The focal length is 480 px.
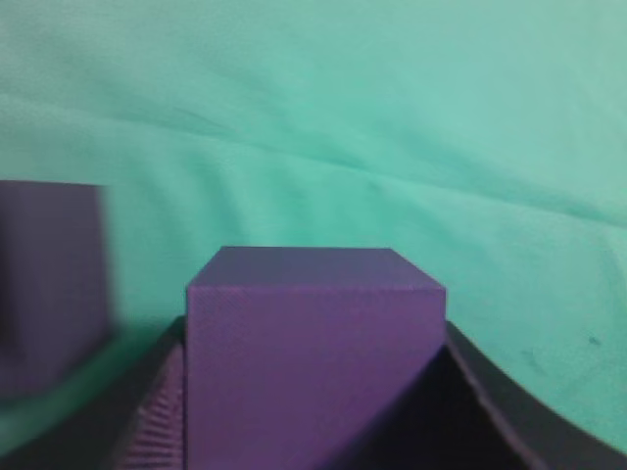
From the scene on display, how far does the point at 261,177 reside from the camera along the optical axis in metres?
0.247

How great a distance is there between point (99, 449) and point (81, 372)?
213 millimetres

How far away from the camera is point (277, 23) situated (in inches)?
9.56

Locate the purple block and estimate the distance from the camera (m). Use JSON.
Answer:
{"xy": [309, 363], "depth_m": 0.102}

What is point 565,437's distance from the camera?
72mm

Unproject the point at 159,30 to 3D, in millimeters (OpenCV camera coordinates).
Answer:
(-78, -93, 241)

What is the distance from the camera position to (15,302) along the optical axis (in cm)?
17.2

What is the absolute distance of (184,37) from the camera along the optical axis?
242 mm

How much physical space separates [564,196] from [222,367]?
0.217 meters

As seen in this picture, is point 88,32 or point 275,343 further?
point 88,32

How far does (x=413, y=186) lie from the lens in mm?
249

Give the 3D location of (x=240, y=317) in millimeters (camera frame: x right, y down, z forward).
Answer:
(-16, 21, 100)

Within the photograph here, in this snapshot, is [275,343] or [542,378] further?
[542,378]

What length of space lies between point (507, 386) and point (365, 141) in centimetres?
17.5

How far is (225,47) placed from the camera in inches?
9.55

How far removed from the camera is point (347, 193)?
249 millimetres

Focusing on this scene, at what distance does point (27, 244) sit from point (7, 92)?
110 millimetres

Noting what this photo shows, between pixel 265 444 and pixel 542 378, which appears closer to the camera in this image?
pixel 265 444
